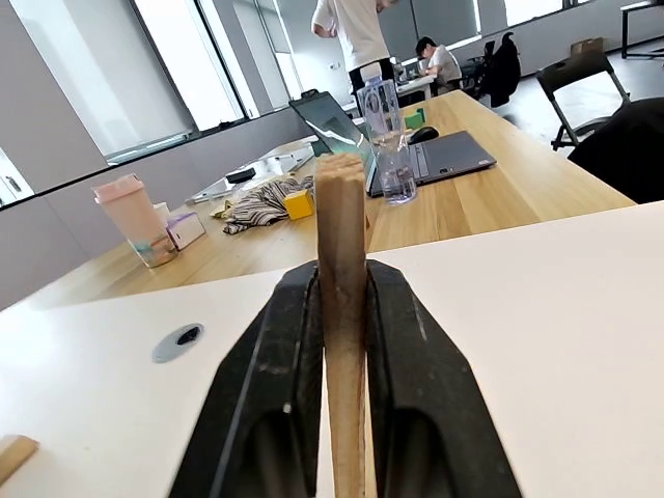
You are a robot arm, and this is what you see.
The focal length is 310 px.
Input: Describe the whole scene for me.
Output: A black gripper is holding an upright wooden stick over a white tabletop. Behind it is a wooden table with an open laptop, a clear bottle, a pink-topped cup and some cloth. Further back is an office space with two people, folding chairs and windows with blinds.
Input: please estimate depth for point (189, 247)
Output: 73.5 centimetres
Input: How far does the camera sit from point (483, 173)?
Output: 57.1 centimetres
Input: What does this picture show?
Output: A black two-fingered gripper holds a wooden stick in an office, with cluttered tables and people in the background.
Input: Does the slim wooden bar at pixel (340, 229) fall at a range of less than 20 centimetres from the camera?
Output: Yep
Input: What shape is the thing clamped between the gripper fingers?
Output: Long, straight and narrow
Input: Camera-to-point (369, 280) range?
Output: 8.7 centimetres
